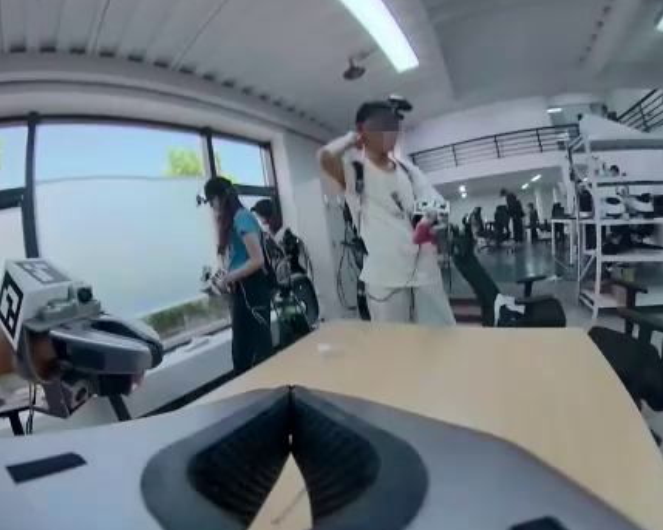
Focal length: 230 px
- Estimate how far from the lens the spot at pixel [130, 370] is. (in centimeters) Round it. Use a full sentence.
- Looking through the camera, the spot at pixel [130, 370] is about 15 cm away.
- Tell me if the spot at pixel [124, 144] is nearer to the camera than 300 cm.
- Yep
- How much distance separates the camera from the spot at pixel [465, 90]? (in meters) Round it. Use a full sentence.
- The spot at pixel [465, 90] has a depth from the camera of 2.58 m.
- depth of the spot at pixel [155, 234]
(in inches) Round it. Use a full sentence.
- Along the camera's viewing axis, the spot at pixel [155, 234] is 73 in out.
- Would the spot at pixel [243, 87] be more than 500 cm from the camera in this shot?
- Nope
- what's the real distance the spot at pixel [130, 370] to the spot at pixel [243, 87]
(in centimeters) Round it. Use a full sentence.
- Measured in 3D, the distance from the spot at pixel [130, 370] to the spot at pixel [243, 87] is 289 cm.
